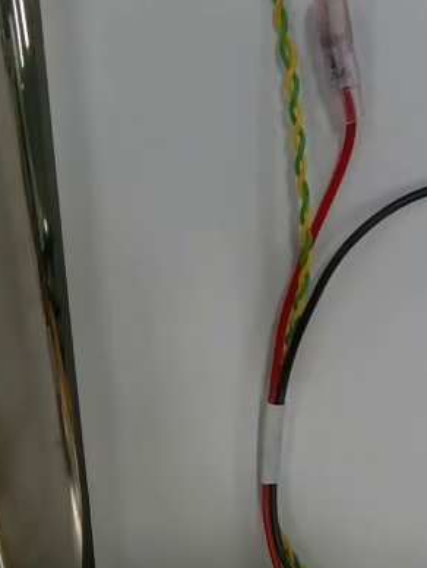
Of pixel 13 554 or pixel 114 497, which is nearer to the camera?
pixel 13 554

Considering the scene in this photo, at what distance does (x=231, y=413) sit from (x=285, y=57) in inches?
3.14

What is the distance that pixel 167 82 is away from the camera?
117 mm

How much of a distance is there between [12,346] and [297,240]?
64 mm

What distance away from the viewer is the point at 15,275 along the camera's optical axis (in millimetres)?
118

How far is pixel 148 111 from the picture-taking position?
119mm

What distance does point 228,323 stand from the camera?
0.132m

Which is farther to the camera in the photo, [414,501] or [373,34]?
[414,501]

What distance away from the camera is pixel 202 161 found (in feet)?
0.397

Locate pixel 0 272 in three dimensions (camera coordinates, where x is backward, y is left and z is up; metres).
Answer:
(-0.114, 0.042, 0.002)

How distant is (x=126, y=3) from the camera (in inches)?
4.45

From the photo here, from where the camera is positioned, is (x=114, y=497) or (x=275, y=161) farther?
(x=114, y=497)

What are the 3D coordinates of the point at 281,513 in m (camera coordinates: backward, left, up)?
(-0.147, -0.018, -0.060)

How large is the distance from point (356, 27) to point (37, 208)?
0.237ft

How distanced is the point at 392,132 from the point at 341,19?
0.023 metres

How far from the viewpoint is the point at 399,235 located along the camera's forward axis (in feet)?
0.404

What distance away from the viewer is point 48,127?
0.120 metres

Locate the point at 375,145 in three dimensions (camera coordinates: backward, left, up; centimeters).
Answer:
(-11.8, -3.3, 2.8)

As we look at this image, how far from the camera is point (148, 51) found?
0.379 feet

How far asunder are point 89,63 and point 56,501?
10.0cm

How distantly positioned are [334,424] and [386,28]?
0.086m
